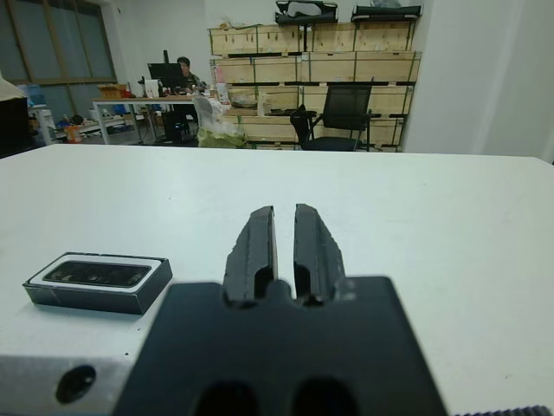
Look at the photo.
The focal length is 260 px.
Give the depth of the box at (95, 282) relative to the camera. [m] Roughly is fine.
=> 0.2
what's the real distance the box at (95, 282) to the desk at (132, 100)
[m] Roughly is fine.
=> 3.5
Which one's nearer, the surface at (156, 260) or the desk at (132, 100)?
=> surface at (156, 260)
Tell me the distance from the camera to the surface at (38, 45). [m] Roughly is fine.
=> 3.4
Estimate the distance from the camera to the surface at (55, 67). [m] Roughly is fine.
=> 3.6
What distance separates the surface at (309, 72) from the camera, in m? Roughly is fine.
=> 2.6
